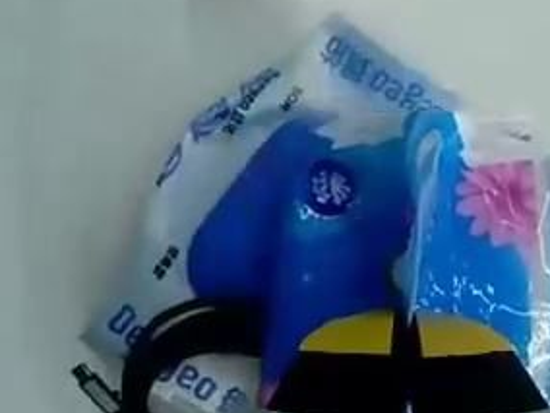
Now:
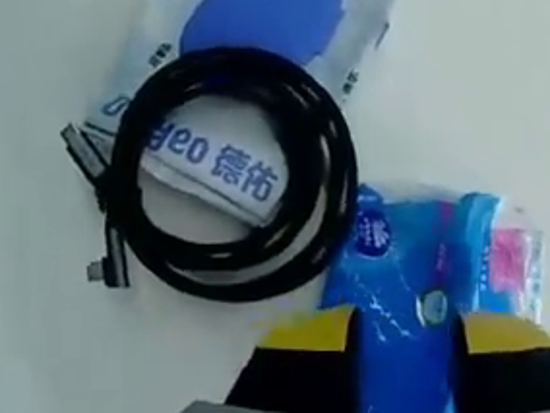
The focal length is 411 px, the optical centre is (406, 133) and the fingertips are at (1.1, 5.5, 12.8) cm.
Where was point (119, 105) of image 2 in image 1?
[124, 322]
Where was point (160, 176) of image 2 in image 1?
[169, 401]
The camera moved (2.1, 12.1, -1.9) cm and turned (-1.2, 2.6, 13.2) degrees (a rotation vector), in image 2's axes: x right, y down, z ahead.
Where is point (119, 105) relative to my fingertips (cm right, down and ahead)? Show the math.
Match in image 1: (124, 322)
Lens distortion: too large to triangulate
Estimated depth ≈ 15.3 cm
Right of the camera ≈ -13.1 cm
Down from the camera ≈ -1.3 cm
From the fingertips = (right, down, depth) - fingertips = (-13.1, -1.3, 15.3) - (1.1, 5.5, 12.8) = (-14.2, -6.8, 2.5) cm
Between the fingers? no
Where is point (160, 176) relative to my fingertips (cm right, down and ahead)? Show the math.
Match in image 1: (169, 401)
Lens distortion: too large to triangulate
Estimated depth ≈ 14.9 cm
Right of the camera ≈ -10.3 cm
Down from the camera ≈ 1.8 cm
From the fingertips = (right, down, depth) - fingertips = (-10.3, 1.8, 14.9) - (1.1, 5.5, 12.8) = (-11.4, -3.7, 2.1) cm
Between the fingers? no
